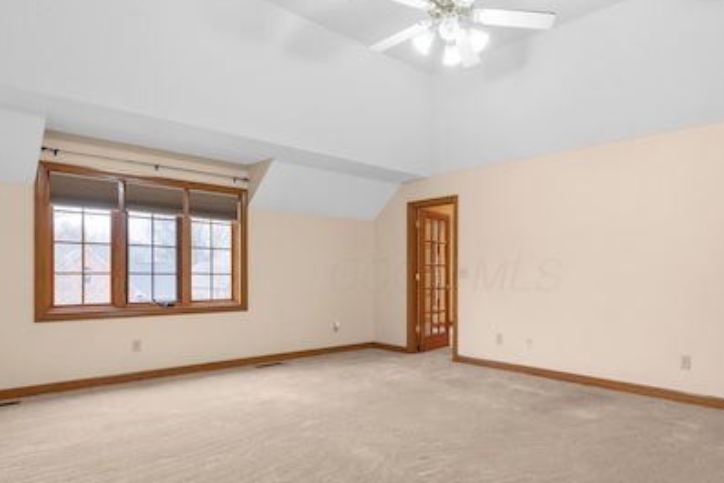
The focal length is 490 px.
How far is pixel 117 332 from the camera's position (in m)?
5.23

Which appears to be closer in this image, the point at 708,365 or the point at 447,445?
the point at 447,445

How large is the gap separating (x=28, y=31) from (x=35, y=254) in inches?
79.9

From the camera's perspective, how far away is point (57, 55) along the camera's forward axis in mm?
3825

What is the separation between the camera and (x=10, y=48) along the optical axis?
12.1 feet

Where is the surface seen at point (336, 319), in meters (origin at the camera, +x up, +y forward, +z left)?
(-1.09, 6.81, 0.29)

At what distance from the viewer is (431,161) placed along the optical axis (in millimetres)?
6123

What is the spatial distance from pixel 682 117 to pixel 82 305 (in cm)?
579

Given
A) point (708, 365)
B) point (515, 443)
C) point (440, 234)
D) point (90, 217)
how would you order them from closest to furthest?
point (515, 443) < point (708, 365) < point (90, 217) < point (440, 234)

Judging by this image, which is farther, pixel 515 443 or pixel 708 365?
pixel 708 365

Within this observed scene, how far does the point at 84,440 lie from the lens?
347 centimetres

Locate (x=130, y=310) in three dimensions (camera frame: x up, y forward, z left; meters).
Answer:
(-0.71, 5.32, 2.23)

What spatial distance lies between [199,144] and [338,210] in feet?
6.82

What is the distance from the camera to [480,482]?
2439 millimetres

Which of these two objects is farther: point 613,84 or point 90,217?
point 90,217

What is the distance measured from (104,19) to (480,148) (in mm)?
3551

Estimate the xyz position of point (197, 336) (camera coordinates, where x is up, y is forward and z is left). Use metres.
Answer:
(-1.06, 5.70, 1.73)

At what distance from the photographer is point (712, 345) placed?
357 cm

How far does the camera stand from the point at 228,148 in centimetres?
530

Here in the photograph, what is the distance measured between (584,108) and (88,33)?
3.96 metres

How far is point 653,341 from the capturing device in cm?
395

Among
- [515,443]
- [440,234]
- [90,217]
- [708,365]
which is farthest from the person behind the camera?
[440,234]

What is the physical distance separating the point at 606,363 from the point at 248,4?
4.39 meters
